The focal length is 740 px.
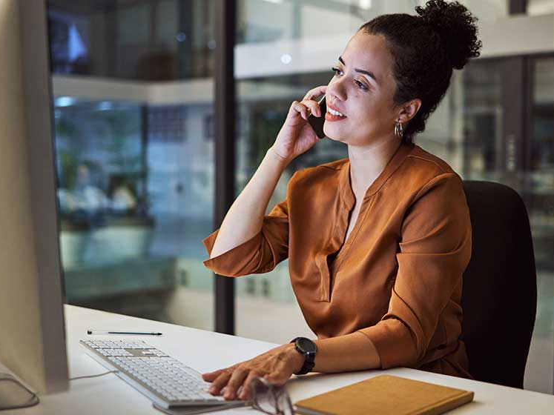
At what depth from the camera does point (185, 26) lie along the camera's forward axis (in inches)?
160

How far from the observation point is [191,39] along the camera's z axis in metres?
4.02

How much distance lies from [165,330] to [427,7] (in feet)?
3.04

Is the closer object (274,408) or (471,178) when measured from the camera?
(274,408)

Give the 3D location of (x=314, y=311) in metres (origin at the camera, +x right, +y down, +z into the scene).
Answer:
(0.08, 0.23, 1.64)

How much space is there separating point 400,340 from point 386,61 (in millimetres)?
653

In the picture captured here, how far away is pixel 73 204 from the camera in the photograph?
14.8 ft

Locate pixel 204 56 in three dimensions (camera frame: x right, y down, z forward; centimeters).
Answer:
(-39, -81, 395)

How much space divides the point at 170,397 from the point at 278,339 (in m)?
2.41

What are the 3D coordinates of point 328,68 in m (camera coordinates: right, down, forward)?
(0.23, -0.61, 3.22)

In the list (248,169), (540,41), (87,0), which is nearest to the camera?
(540,41)

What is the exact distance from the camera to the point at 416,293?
1.39 meters

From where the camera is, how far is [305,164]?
3376 mm

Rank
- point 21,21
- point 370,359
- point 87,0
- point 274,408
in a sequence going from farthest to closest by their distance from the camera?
1. point 87,0
2. point 370,359
3. point 274,408
4. point 21,21

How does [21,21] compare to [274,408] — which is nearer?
[21,21]

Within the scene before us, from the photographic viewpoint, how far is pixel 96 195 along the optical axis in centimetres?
453

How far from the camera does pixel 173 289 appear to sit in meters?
4.31

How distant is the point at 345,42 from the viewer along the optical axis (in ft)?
10.3

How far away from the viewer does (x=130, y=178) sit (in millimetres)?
4508

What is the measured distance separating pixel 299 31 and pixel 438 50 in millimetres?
1760

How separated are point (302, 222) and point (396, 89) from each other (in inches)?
14.7

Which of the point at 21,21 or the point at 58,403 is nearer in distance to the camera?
the point at 21,21

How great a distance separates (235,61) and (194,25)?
0.64m
